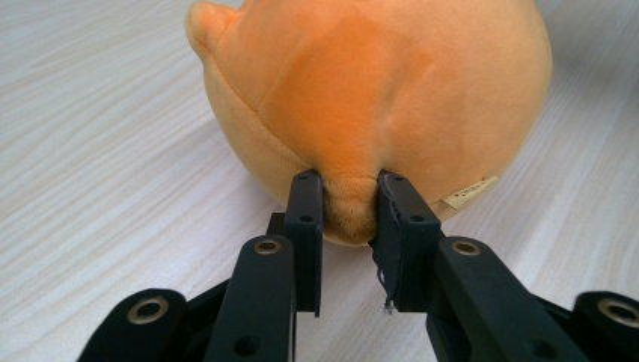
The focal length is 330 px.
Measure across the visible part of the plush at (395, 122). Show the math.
Actual span ≈ 11.7 cm
Edge pixels: (220, 122), (532, 122)
Span in the image = 532 − 220 = 312 px
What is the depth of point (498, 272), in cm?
6.4
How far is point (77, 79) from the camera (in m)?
0.223
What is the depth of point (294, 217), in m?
0.076
